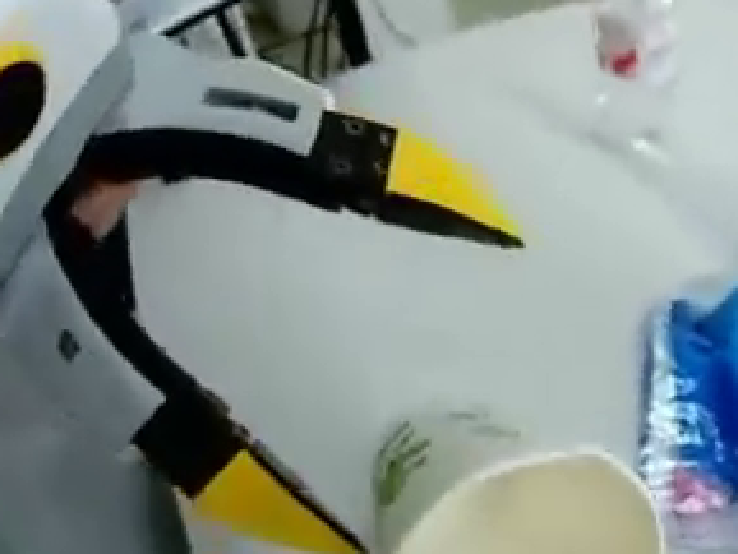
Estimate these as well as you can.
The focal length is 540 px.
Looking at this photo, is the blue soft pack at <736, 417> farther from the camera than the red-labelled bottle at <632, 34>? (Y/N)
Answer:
N.
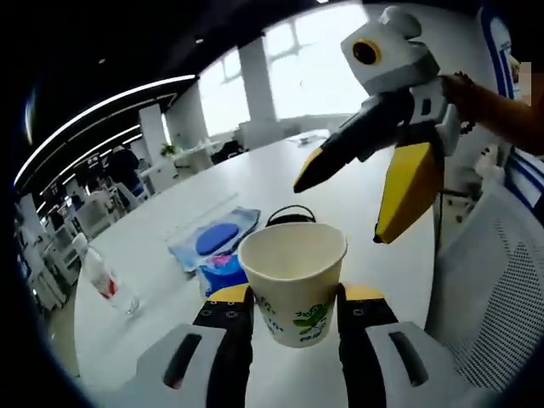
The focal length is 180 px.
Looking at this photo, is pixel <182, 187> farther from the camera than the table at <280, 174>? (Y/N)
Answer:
Y.
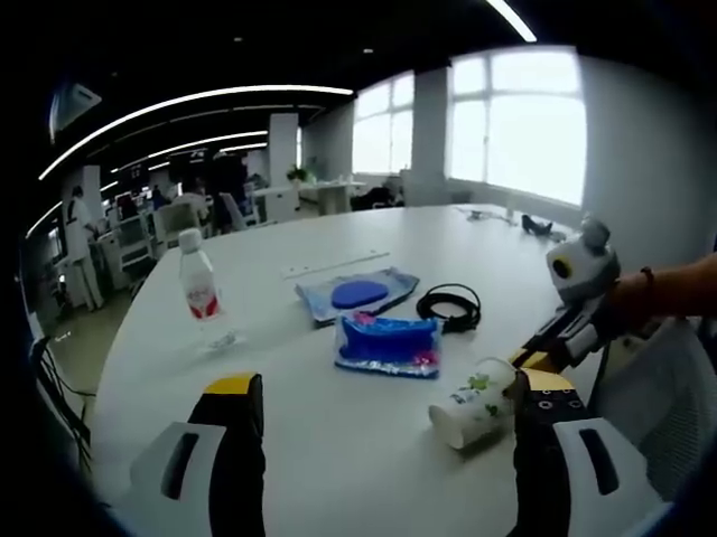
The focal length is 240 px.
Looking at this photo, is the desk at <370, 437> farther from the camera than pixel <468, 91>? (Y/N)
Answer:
N.
